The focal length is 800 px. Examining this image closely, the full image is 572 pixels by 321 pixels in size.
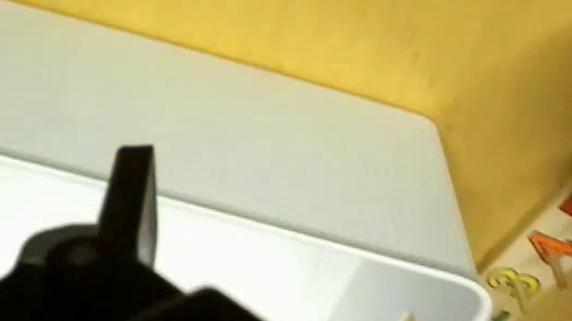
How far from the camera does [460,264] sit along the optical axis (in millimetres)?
457

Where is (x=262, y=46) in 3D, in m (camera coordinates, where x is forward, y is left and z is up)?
(0.540, 0.016, 0.077)

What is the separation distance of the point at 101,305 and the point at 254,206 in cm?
33.8

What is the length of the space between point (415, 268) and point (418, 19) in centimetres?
16.8

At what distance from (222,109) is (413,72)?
13.6cm

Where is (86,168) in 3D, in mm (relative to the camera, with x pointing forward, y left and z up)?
(418, 105, -4)

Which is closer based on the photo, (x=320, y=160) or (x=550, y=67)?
(x=320, y=160)

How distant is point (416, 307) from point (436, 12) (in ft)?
0.626

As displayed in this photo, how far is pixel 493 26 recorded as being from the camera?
519 mm

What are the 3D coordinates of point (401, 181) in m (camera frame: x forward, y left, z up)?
(0.503, -0.070, -0.012)

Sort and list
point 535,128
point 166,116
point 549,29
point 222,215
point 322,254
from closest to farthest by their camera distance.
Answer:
point 222,215, point 166,116, point 549,29, point 535,128, point 322,254

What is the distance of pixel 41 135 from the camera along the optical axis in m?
0.427

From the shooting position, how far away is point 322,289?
68.0 cm

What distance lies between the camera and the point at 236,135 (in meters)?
0.482

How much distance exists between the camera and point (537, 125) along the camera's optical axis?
1.857 ft

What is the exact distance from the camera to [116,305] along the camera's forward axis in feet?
0.334

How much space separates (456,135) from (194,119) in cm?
20.0

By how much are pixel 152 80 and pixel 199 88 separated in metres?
0.031

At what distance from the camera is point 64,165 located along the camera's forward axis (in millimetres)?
415

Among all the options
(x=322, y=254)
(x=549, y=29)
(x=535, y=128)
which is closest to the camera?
(x=549, y=29)

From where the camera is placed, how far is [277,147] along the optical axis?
1.597 ft

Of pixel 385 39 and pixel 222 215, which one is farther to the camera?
pixel 385 39

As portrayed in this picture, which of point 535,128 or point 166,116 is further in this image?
point 535,128
